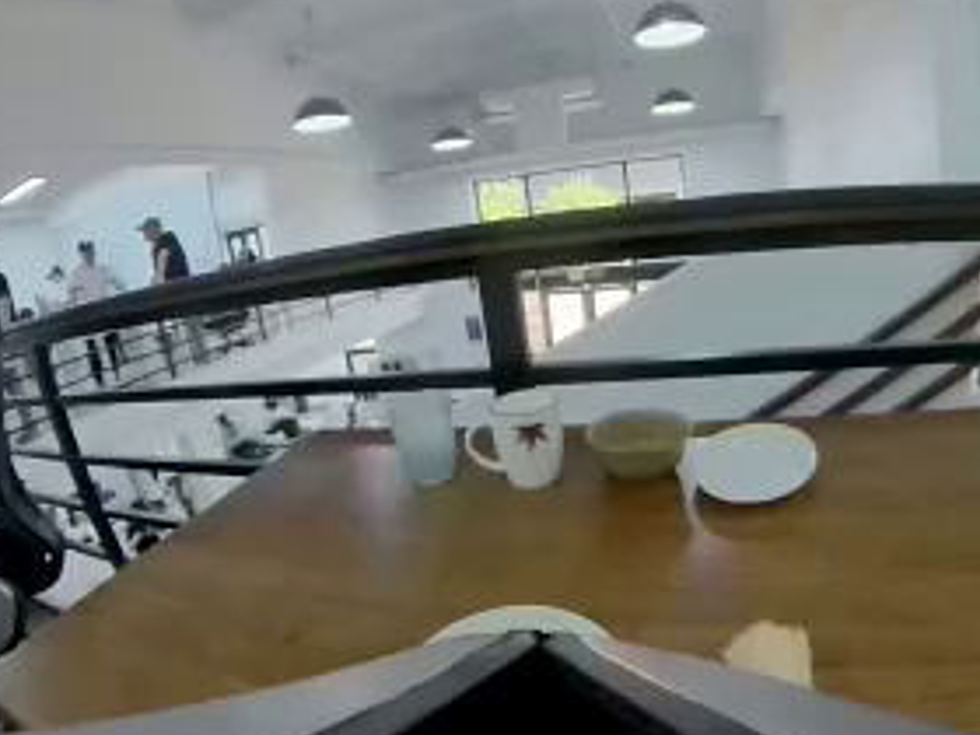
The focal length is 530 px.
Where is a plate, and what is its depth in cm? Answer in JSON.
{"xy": [754, 463], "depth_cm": 54.8}
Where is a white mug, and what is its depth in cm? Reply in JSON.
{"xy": [530, 425], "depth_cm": 54.1}
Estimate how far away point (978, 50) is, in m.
2.275
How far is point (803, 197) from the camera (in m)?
0.635
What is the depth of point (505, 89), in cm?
435.3
